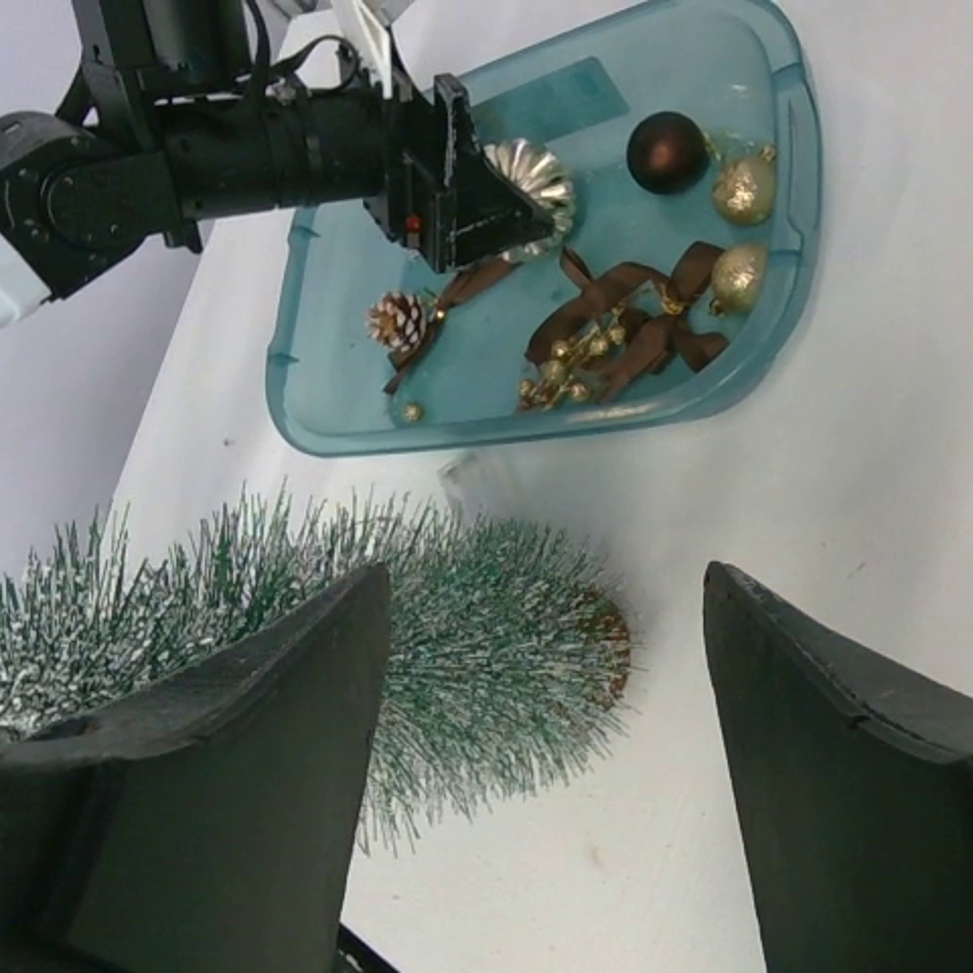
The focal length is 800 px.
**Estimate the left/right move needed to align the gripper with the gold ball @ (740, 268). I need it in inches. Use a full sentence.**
The TCP must translate sideways to align with the gold ball @ (740, 268), by 4.1 in to the right.

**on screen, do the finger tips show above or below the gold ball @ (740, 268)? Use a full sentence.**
The finger tips appear below the gold ball @ (740, 268) in the picture.

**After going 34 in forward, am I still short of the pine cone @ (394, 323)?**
No.

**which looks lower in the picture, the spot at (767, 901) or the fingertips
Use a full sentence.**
In the picture, the spot at (767, 901) appears lower than the fingertips.

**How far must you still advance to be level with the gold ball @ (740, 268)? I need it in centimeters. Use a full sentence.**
Looking down the gripper's axis, the fingertips are behind the gold ball @ (740, 268) by 28.2 cm.

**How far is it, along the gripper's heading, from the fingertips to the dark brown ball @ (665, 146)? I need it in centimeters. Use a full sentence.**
The along-axis distance from the fingertips to the dark brown ball @ (665, 146) works out to 37.1 cm.

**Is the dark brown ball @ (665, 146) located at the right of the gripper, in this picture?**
Yes.

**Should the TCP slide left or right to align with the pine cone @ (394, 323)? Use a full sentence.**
The pine cone @ (394, 323) lies to the gripper's left.

